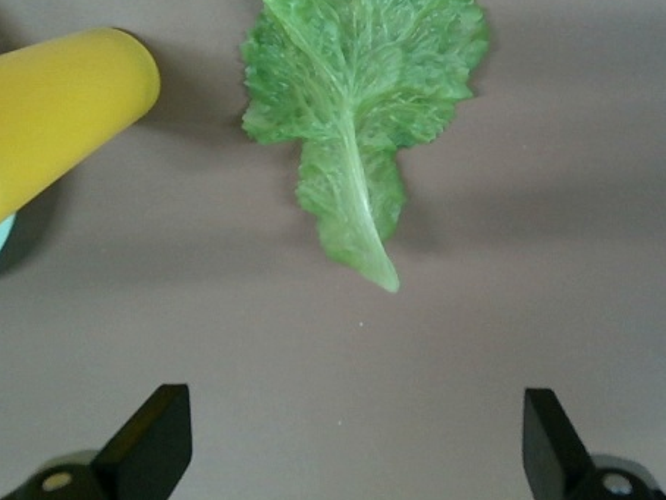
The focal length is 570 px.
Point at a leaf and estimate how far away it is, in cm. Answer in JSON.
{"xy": [358, 90], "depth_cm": 26.9}
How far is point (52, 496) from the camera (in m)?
0.100
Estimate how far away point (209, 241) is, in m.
0.324
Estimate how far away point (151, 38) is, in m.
0.279
